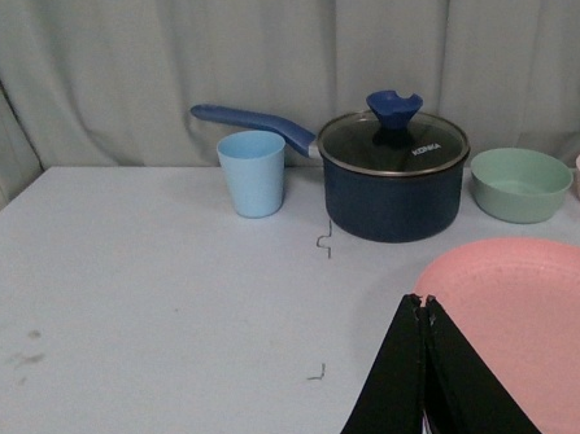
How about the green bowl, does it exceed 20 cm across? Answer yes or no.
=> No.
